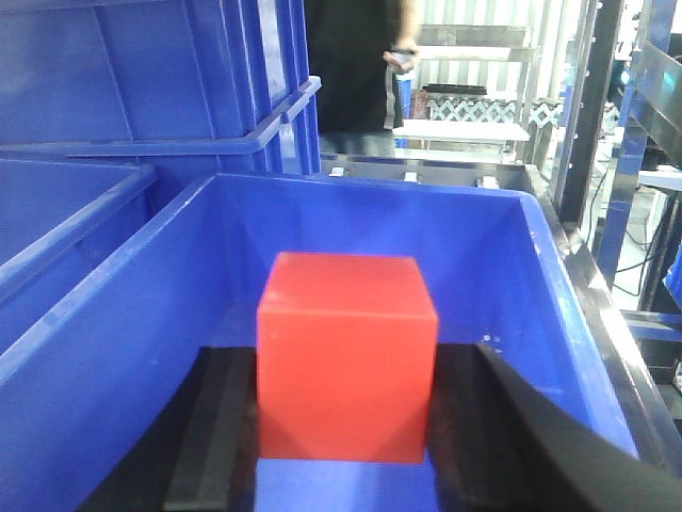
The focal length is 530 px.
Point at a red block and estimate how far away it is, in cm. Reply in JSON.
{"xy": [348, 322], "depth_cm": 10.4}
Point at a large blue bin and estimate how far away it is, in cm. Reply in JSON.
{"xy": [199, 88], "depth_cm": 56.2}
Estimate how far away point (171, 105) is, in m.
0.576
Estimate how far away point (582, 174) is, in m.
0.853
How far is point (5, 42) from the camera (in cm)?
57.1
